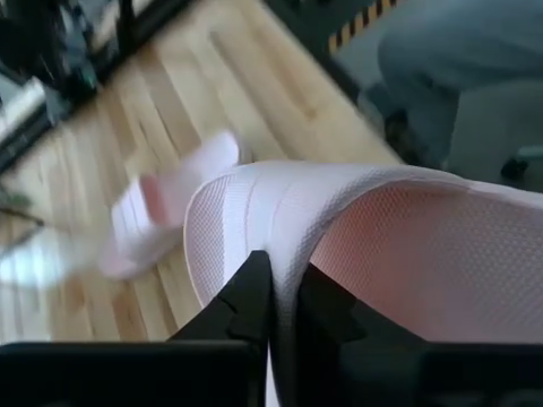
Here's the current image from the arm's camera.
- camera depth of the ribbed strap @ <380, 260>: 14.4 cm
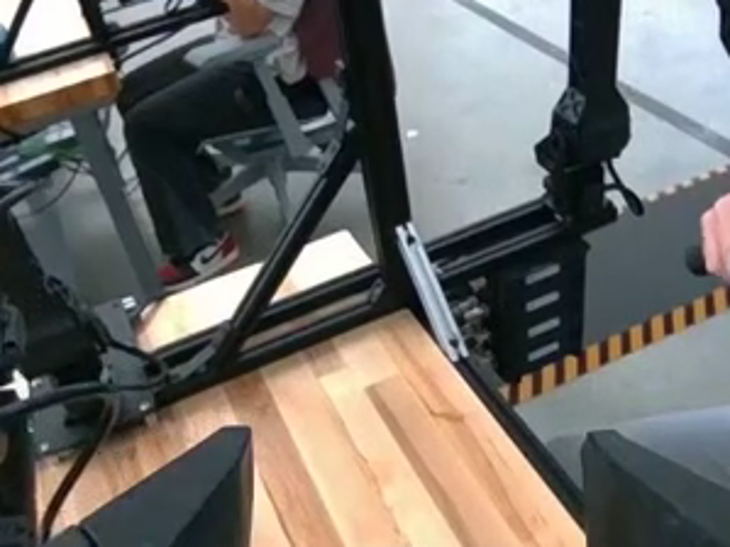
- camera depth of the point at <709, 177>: 259.3 cm
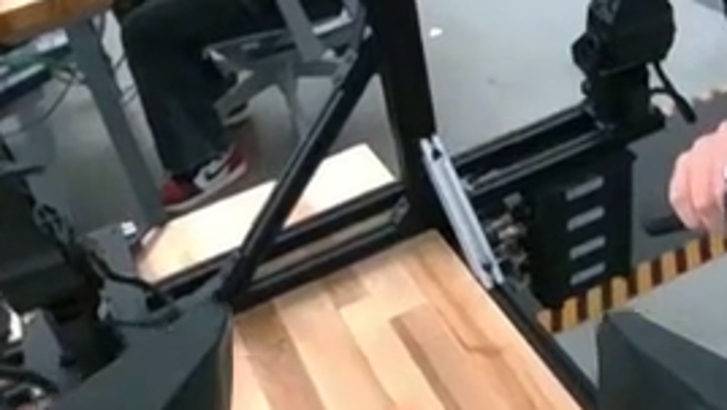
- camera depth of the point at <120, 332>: 84.8 cm
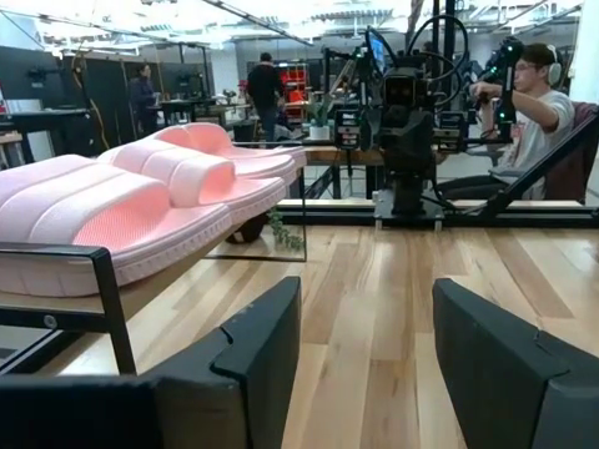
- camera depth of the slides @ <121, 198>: 25.6 cm
